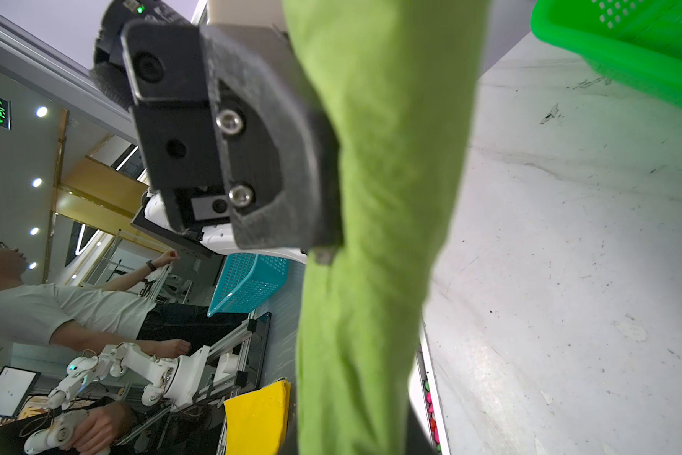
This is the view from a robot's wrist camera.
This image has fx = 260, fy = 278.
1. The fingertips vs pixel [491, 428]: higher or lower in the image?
Higher
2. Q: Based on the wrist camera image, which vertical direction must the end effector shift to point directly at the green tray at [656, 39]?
Up
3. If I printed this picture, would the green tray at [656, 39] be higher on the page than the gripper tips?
Yes
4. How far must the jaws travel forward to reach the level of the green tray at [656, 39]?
Approx. 9.9 inches
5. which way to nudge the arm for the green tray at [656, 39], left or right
Right
